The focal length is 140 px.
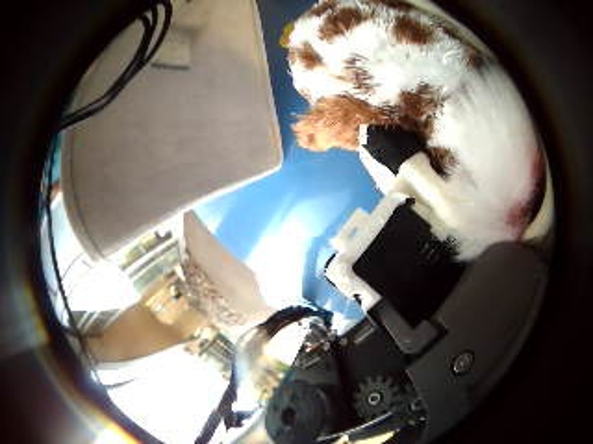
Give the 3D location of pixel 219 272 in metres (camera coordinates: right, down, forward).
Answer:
(-1.530, 1.135, 2.540)

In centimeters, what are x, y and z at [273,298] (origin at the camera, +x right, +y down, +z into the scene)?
(-6.3, 24.2, 37.8)

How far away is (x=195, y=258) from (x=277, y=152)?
396.0 cm

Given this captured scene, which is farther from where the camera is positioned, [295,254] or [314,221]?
[295,254]

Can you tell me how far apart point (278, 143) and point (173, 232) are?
10.826 feet

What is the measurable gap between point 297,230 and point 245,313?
4141 millimetres

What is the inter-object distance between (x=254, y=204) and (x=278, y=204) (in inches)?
1.55

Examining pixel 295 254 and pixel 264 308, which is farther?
pixel 264 308

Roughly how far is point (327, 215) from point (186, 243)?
12.845ft

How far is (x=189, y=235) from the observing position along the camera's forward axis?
2480mm

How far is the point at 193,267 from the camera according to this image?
329.2 cm

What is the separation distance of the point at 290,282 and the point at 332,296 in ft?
0.251

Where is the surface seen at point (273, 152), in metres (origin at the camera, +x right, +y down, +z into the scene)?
(-0.021, -0.064, 0.129)

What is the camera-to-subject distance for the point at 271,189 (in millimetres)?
159

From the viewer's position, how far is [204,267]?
295.8 cm

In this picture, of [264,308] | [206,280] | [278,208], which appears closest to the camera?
[278,208]

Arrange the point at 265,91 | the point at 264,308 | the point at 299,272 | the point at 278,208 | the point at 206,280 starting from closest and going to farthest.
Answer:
1. the point at 265,91
2. the point at 278,208
3. the point at 299,272
4. the point at 264,308
5. the point at 206,280

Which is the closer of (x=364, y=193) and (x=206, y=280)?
(x=364, y=193)

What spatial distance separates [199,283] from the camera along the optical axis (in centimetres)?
365.0

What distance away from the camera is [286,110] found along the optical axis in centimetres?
11.2

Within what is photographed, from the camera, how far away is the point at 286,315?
0.254 m

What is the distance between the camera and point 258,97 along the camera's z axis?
10.0 cm

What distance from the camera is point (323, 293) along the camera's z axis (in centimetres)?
20.5
